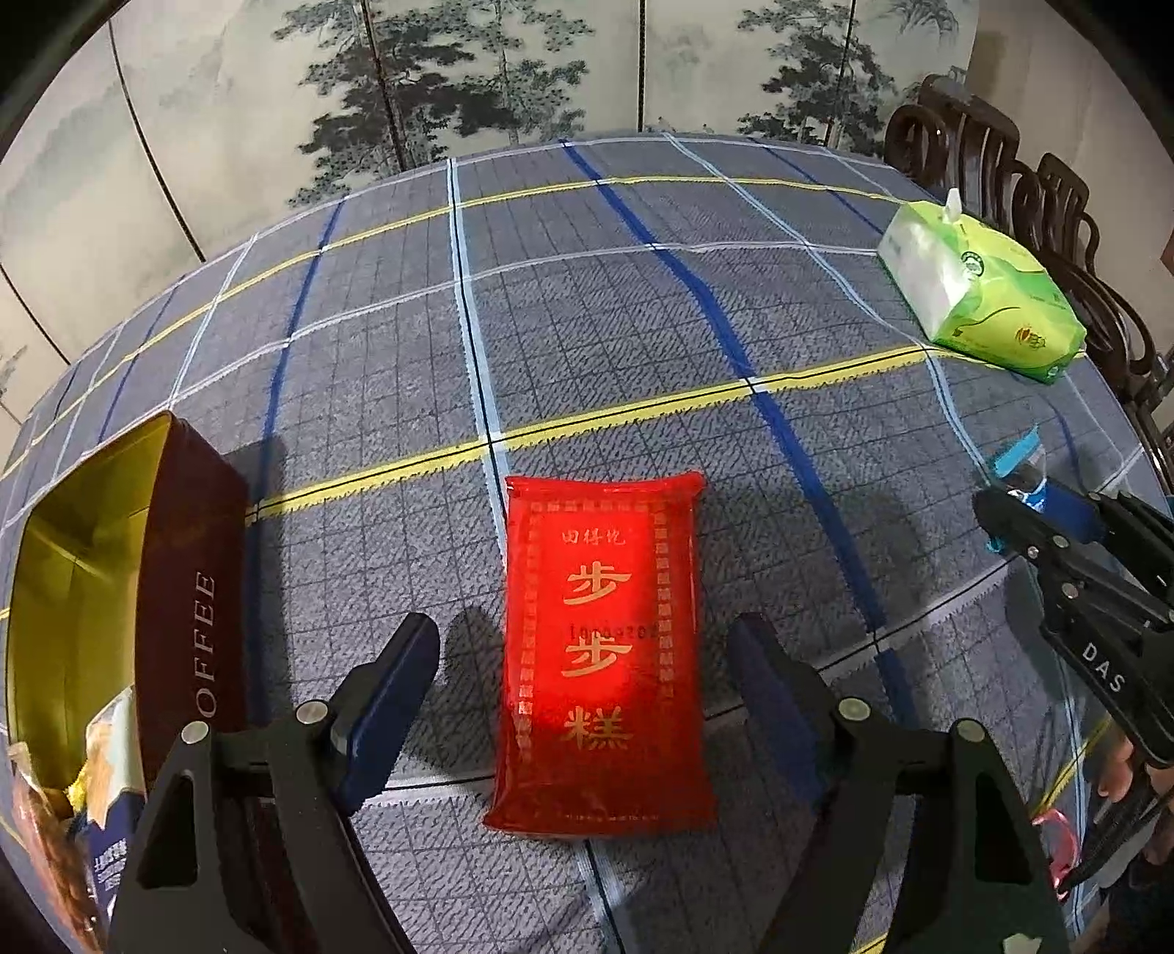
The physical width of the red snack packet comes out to 5.0 cm.
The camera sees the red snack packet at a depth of 10.5 cm.
